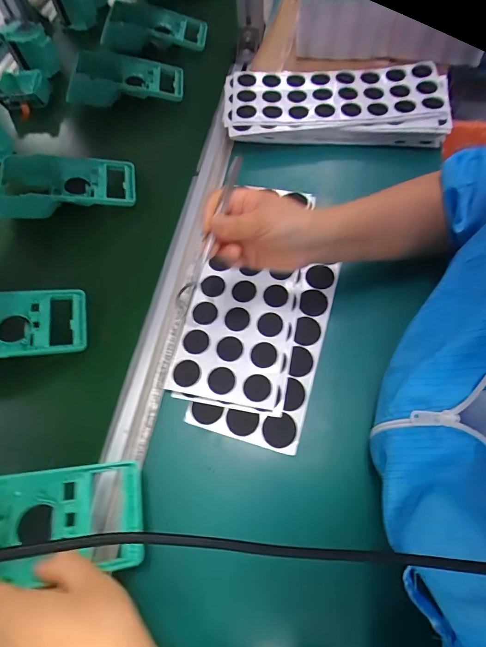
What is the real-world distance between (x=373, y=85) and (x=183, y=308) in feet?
1.389

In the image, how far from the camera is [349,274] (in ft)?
1.361

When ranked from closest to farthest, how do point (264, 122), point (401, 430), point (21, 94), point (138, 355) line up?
point (401, 430), point (138, 355), point (264, 122), point (21, 94)

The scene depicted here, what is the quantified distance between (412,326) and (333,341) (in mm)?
140

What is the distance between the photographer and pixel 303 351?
39.8 cm

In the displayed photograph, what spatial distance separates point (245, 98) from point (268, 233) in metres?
0.330

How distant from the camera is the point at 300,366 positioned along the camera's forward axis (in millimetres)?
390

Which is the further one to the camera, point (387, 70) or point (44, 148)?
point (44, 148)

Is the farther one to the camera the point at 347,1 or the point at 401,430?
the point at 347,1

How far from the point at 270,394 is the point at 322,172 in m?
0.341

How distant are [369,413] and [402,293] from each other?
0.497 feet

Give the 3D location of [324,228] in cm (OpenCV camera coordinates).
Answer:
(7.5, -8.8, 33.8)

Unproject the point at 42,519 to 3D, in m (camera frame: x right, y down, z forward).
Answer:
(-0.164, 0.160, 0.298)

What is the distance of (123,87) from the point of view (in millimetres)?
594

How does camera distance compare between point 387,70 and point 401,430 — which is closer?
point 401,430

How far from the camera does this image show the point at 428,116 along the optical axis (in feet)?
1.617

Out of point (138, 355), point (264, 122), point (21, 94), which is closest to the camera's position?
point (138, 355)

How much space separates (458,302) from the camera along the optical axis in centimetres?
27.5

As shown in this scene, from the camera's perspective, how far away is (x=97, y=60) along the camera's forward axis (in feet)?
2.037

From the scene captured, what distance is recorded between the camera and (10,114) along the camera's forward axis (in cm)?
63.3

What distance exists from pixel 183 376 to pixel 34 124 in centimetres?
58.5

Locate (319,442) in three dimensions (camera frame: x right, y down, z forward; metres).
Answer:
(0.095, 0.147, 0.453)

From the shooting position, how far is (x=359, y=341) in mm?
447
